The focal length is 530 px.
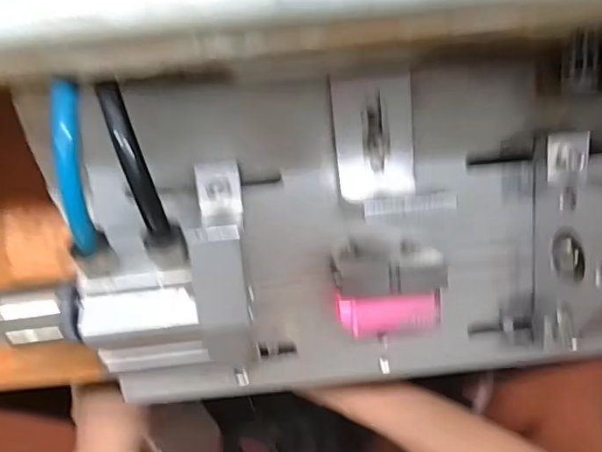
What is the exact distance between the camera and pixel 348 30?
173mm

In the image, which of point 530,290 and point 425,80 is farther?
point 530,290

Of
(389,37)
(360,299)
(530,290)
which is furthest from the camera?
(530,290)

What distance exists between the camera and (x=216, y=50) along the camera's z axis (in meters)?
0.176

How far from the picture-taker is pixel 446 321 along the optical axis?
0.283 metres

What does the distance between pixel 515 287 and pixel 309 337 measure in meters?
0.112

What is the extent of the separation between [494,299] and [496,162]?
0.236 ft

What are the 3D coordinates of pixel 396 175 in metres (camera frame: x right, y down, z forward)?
(0.046, -0.024, 0.259)

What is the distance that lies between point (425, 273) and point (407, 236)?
0.028 metres

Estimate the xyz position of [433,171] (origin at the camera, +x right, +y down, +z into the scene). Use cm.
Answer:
(6.6, -2.7, 26.5)

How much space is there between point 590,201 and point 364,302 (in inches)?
4.18

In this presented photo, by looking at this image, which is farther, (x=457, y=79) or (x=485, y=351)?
(x=485, y=351)

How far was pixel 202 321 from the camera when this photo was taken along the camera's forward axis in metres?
0.201

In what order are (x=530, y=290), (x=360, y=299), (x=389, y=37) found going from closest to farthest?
(x=389, y=37)
(x=360, y=299)
(x=530, y=290)

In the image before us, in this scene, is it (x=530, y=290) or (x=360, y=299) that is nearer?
(x=360, y=299)

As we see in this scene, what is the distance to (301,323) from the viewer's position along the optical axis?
0.276m

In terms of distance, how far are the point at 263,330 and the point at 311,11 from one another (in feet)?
0.537

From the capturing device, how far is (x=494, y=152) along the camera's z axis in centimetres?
26.7

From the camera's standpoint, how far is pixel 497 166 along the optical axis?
26.8 centimetres

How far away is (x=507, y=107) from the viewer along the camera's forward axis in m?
0.264

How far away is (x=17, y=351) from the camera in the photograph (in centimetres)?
29.5

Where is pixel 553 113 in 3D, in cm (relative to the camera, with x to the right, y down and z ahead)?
(12.4, -5.5, 26.5)

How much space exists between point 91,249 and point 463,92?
0.185 m
